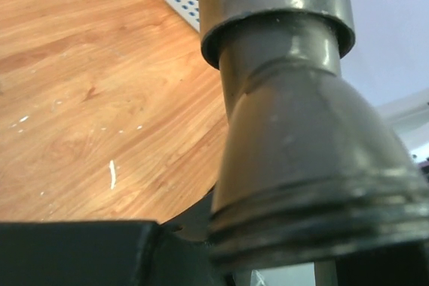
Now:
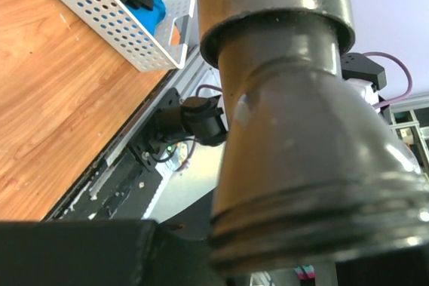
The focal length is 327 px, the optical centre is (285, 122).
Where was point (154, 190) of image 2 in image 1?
moved
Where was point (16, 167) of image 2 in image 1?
[166, 173]
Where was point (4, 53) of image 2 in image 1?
[163, 81]
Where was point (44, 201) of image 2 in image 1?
[186, 203]
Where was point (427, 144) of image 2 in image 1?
out of view
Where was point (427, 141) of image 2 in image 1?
out of view
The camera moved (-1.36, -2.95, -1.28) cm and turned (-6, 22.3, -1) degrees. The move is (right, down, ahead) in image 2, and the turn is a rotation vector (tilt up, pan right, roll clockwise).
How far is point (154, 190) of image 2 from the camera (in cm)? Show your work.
In image 1: it moved, so can't triangulate
Depth by eye ≈ 11.1 cm
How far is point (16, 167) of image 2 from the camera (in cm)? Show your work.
In image 1: (166, 173)
Lens distortion: too large to triangulate
Depth by eye ≈ 36.9 cm
